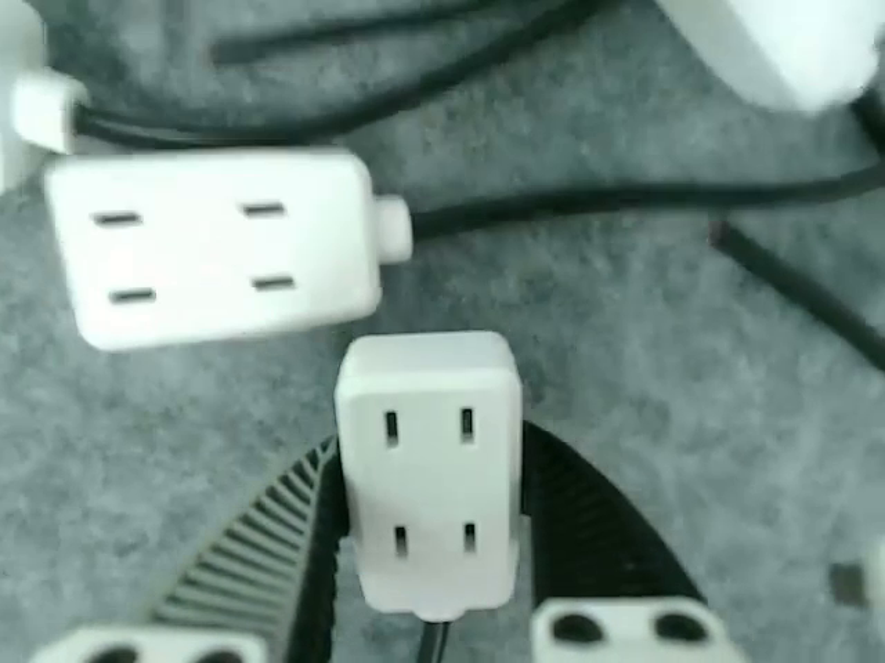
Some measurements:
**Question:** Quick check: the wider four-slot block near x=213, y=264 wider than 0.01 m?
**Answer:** yep

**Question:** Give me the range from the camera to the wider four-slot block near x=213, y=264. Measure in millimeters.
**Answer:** 101 mm

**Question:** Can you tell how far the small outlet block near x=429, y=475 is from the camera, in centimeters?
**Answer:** 10.5 cm

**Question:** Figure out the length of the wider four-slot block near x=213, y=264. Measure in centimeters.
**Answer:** 5.6 cm

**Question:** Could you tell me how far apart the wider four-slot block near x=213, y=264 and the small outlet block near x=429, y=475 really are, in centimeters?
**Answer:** 4.9 cm

